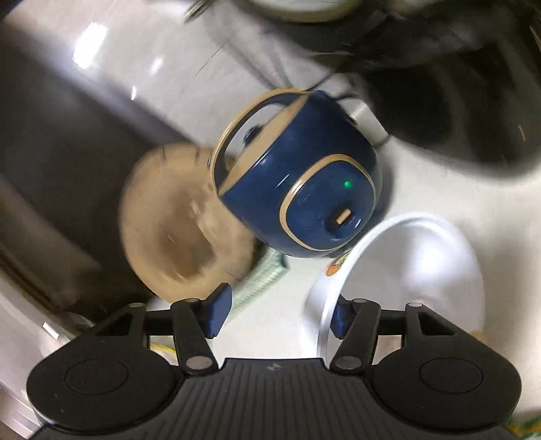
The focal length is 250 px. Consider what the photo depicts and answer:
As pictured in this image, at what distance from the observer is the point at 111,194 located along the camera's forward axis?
595 millimetres

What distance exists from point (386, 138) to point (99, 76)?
2.001ft

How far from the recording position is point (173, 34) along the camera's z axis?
347 mm

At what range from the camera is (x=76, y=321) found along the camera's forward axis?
18.36 inches

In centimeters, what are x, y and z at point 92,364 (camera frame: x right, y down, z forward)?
(-4.6, 3.5, 4.4)

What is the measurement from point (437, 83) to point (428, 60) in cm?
2.2

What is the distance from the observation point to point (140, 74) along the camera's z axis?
1.258 ft

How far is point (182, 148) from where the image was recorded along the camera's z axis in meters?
0.417

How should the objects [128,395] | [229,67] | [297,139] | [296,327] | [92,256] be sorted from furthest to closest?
[92,256] → [229,67] → [296,327] → [297,139] → [128,395]

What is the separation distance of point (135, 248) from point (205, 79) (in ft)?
1.384

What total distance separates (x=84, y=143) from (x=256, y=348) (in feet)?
2.232

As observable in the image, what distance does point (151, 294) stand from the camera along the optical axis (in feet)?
2.104

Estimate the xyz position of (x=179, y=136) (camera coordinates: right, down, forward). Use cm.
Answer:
(-19.0, -18.6, 45.8)

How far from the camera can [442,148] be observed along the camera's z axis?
0.209 metres

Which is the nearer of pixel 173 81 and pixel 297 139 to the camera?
pixel 297 139

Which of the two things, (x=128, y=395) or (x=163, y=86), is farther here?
(x=163, y=86)

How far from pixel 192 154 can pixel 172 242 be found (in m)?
0.201

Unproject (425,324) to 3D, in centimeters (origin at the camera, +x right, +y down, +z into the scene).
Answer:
(5.7, 3.6, 7.4)

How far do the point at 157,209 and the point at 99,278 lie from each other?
0.313 m

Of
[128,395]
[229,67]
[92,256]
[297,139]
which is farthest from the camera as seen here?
[92,256]

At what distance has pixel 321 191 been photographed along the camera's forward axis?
0.817ft

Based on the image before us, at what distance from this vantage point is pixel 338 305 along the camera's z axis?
3.92 inches
